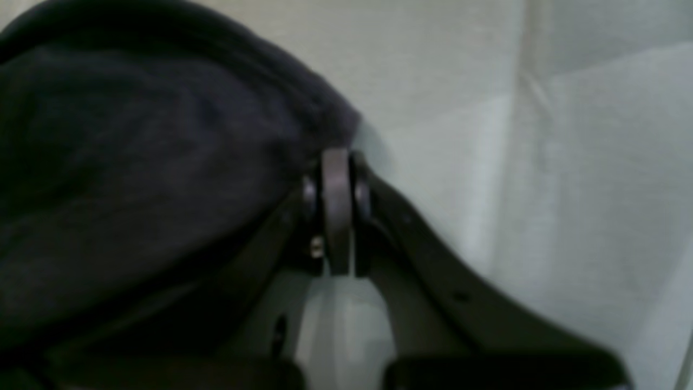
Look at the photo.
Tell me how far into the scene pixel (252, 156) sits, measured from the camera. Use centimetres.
12.8 centimetres
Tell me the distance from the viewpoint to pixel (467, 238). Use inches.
5.8 inches
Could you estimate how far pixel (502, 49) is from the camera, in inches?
6.1 inches
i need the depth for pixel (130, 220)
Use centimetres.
12.5 centimetres
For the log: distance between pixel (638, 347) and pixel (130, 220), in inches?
10.1 inches
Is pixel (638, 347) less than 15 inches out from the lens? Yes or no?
Yes
